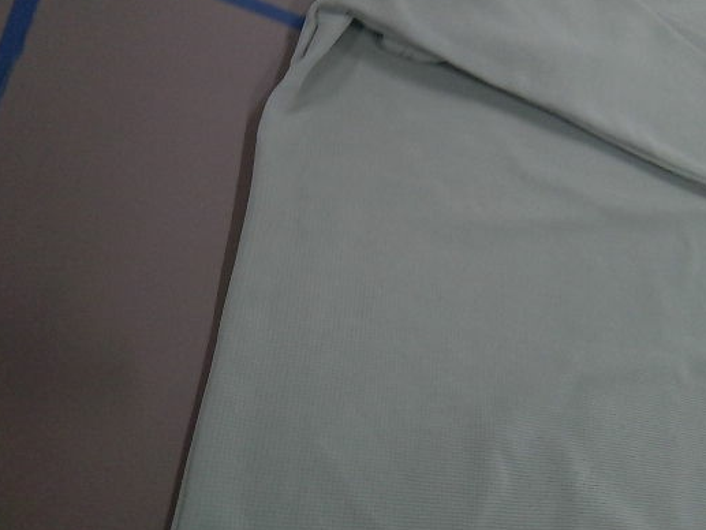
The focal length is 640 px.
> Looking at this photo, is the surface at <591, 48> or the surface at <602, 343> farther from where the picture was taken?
The surface at <591, 48>.
